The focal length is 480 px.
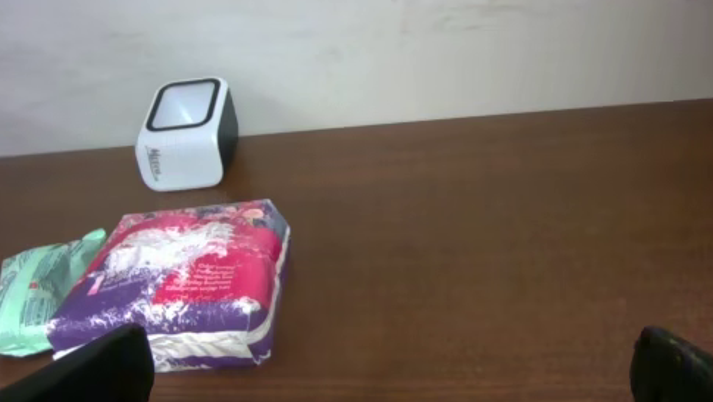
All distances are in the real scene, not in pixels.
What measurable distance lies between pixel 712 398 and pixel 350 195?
0.42 meters

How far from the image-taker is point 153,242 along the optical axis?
34.5cm

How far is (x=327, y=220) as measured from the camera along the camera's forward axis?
1.488 feet

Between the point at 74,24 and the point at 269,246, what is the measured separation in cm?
44.7

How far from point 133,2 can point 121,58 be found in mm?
75

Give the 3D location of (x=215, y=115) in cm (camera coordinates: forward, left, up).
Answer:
(52.8, 15.3, 9.4)

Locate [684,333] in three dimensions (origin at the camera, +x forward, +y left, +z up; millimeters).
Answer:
(290, -207, -84)

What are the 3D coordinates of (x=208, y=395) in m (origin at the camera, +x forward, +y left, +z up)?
(0.307, 0.091, -0.120)

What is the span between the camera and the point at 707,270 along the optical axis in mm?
330

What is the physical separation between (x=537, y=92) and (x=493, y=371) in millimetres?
413

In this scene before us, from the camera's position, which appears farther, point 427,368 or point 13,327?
point 13,327

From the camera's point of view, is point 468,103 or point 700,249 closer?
point 700,249

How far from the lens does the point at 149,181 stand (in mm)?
533

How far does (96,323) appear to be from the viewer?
0.30 m

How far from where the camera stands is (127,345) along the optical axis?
0.300ft

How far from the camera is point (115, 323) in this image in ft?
0.98

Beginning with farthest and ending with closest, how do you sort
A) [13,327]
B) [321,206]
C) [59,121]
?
1. [59,121]
2. [321,206]
3. [13,327]

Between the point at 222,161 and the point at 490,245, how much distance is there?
0.990ft

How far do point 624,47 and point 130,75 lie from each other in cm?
61.9

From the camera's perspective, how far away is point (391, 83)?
59.8 cm

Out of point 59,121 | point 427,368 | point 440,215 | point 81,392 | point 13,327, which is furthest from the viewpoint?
point 59,121

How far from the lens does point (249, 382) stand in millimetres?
311

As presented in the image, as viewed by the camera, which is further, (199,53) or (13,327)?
(199,53)
